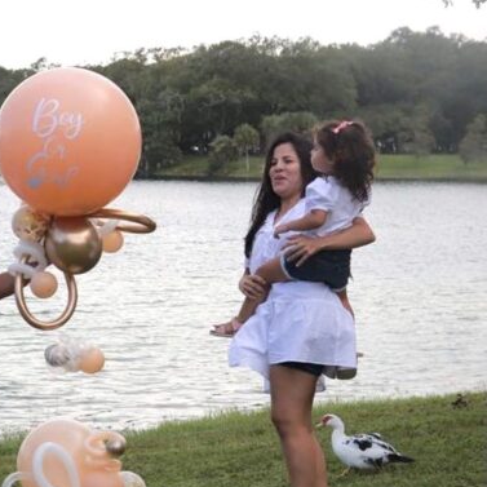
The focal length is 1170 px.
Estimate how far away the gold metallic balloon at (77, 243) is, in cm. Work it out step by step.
Endpoints: (44, 247), (102, 247)
True size: about 27.0 cm
Size in pixels = 102 - 44 = 58 px
Distance = focal length * true size / size in pixels = 1170 * 27.0 / 58 = 544.7 cm
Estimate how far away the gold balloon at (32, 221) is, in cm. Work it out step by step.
Endpoints: (12, 216), (44, 235)
True size: about 17.6 cm
Size in pixels = sqrt((44 - 12)^2 + (235 - 216)^2) = 37 px
Distance = focal length * true size / size in pixels = 1170 * 17.6 / 37 = 556.5 cm
